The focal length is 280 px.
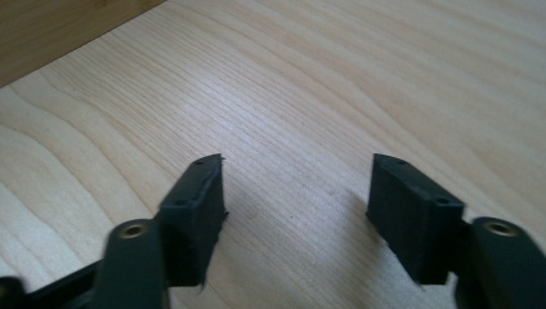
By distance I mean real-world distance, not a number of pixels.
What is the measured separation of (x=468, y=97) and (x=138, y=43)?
0.179m

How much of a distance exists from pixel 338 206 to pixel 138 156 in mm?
85

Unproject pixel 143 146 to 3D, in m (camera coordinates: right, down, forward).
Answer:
(-0.056, -0.004, 0.121)

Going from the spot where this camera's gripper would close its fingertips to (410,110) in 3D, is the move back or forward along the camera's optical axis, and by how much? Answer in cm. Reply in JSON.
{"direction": "forward", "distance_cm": 2.3}

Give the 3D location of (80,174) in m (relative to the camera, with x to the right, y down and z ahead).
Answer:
(-0.078, 0.008, 0.113)

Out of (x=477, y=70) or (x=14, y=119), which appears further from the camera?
(x=477, y=70)

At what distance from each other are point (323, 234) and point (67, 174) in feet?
0.346

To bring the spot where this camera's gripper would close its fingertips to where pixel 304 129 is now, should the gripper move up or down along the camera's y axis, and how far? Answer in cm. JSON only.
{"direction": "up", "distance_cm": 2.0}

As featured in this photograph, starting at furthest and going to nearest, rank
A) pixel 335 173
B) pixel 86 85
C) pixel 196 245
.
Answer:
pixel 86 85 > pixel 335 173 > pixel 196 245

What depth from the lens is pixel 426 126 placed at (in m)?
0.130

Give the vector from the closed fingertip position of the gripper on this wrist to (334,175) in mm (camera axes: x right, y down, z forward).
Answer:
(17, 0, 4)

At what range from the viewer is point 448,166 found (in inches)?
4.69

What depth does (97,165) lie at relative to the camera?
0.116 metres

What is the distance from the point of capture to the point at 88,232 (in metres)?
0.101

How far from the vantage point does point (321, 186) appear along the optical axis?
113 millimetres

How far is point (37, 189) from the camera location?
10.9cm

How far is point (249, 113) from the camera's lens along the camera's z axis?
0.132 m

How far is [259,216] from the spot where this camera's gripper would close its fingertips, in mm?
21

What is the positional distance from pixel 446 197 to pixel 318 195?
51mm

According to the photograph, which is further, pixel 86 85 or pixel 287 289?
pixel 86 85

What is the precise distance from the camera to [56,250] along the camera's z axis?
0.098 metres

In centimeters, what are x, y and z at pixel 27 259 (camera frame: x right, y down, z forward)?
(-8.5, 3.6, 9.6)

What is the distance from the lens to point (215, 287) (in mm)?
93

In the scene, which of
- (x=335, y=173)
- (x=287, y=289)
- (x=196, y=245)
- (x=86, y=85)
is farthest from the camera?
(x=86, y=85)

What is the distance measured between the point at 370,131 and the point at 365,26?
8.1cm

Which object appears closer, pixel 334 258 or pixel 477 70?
pixel 334 258
